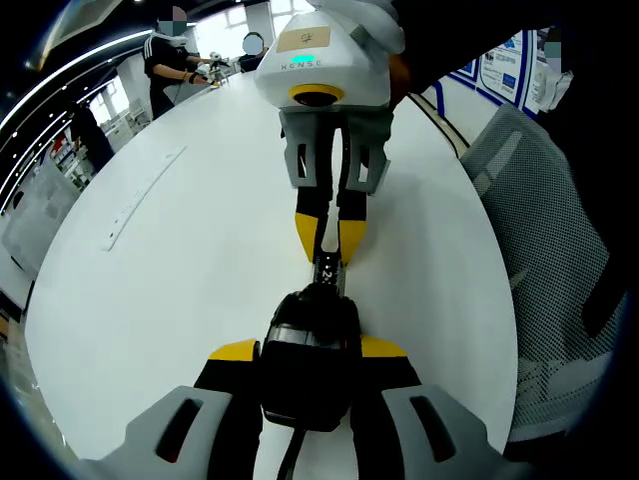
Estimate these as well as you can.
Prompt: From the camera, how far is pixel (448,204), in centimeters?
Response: approx. 23.7 cm

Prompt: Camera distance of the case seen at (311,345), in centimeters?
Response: approx. 7.4 cm

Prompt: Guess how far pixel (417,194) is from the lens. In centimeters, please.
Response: approx. 25.0 cm

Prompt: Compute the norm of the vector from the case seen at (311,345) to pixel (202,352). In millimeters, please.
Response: approx. 142 mm

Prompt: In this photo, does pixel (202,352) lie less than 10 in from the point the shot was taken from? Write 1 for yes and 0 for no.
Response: 1

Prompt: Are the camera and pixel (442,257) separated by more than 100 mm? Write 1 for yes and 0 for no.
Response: 1

